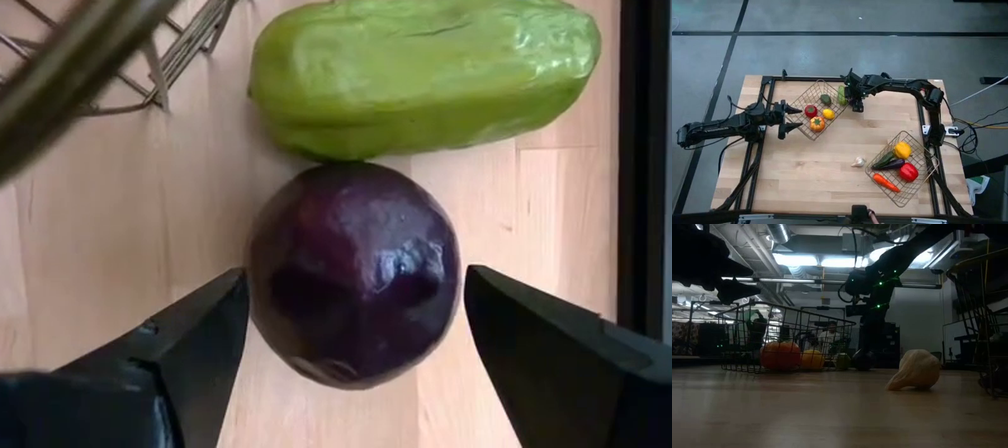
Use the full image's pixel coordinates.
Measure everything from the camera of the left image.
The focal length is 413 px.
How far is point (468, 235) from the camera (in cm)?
17.4
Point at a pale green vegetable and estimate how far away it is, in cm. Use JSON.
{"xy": [426, 70], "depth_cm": 11.5}
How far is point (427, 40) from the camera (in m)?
0.115
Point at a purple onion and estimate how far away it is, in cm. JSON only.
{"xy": [354, 273], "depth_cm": 10.4}
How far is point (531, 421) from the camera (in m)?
0.079
